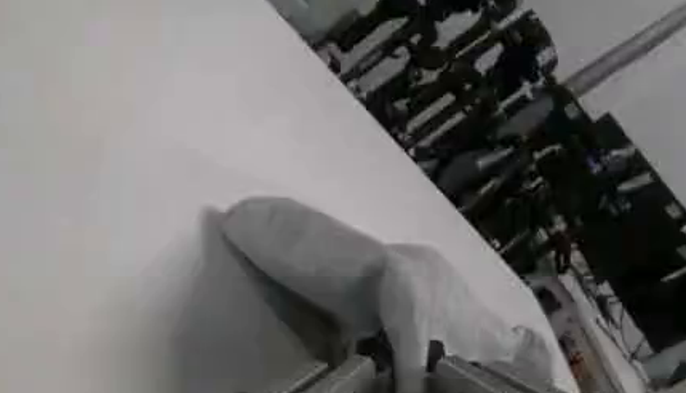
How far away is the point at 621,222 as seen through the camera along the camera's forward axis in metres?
1.740

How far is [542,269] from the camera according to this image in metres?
1.653

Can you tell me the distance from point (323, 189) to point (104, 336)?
0.236 meters

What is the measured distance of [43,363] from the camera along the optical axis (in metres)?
0.155

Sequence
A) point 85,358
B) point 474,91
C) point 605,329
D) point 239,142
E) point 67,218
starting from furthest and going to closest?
point 605,329, point 474,91, point 239,142, point 67,218, point 85,358

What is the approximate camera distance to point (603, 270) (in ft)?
5.675

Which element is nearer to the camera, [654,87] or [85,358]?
[85,358]

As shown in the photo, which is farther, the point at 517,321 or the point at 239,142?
the point at 517,321

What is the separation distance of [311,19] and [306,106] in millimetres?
519

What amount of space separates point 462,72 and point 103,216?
1100 millimetres

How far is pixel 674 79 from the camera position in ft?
6.471

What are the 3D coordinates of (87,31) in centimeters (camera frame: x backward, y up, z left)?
(-26.7, 8.1, 12.5)

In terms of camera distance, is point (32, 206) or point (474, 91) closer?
point (32, 206)

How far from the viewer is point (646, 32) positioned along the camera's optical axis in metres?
1.811

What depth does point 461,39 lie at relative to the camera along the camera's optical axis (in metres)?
1.019

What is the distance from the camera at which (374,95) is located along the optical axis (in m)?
1.102

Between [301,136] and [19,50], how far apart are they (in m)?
0.222

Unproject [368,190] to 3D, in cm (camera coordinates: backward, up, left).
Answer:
(-48.0, 0.5, -2.4)

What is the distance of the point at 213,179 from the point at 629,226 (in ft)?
5.790

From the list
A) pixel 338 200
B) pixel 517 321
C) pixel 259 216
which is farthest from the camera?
pixel 517 321

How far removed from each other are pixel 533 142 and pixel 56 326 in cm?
145.3

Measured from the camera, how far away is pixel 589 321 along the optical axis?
1462mm

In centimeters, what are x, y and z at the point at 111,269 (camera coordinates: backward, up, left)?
(-19.4, -2.7, 8.4)
